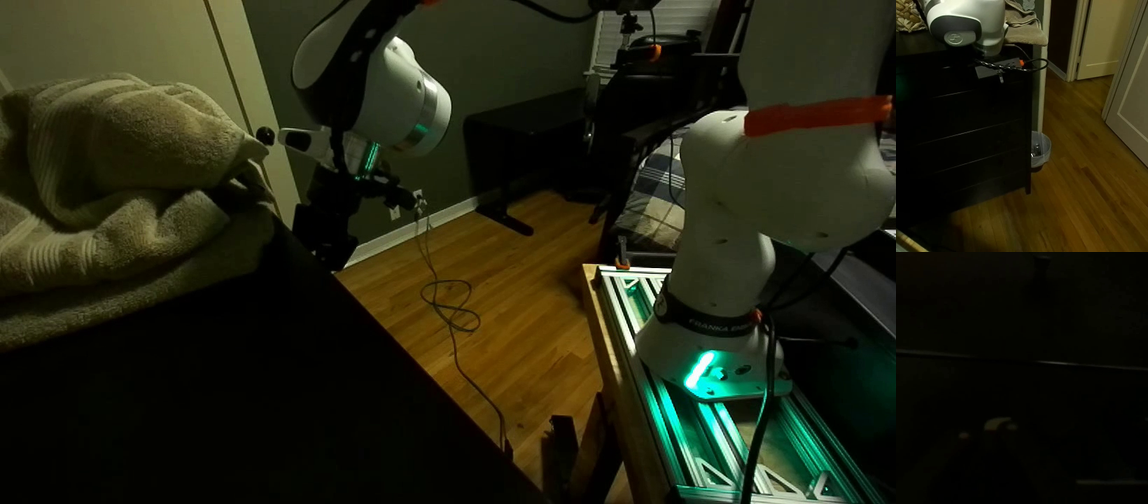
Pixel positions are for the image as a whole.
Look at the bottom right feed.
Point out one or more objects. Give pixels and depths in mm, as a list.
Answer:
- dark knob (1042,266): 260 mm

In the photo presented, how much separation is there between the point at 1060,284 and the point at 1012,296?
1.77 inches

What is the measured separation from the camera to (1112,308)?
0.253 m

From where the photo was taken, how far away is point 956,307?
235 millimetres

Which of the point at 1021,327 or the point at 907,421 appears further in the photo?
the point at 1021,327

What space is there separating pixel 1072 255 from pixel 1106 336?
106 millimetres

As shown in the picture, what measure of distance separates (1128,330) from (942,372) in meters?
0.140

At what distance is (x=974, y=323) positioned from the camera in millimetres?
226

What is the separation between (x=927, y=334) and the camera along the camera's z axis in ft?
0.705

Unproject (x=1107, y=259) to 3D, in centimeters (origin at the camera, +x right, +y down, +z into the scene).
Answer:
(7.9, -11.0, 29.7)

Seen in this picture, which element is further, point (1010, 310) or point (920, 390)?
point (1010, 310)

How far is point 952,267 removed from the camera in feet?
0.874

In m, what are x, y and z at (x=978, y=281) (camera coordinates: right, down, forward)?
(-0.036, -0.079, 0.257)

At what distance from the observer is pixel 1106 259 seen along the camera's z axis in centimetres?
29.6

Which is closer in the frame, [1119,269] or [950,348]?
[950,348]

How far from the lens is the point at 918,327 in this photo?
0.218 m

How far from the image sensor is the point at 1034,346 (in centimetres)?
21.9

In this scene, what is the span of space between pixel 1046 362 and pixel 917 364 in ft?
0.277
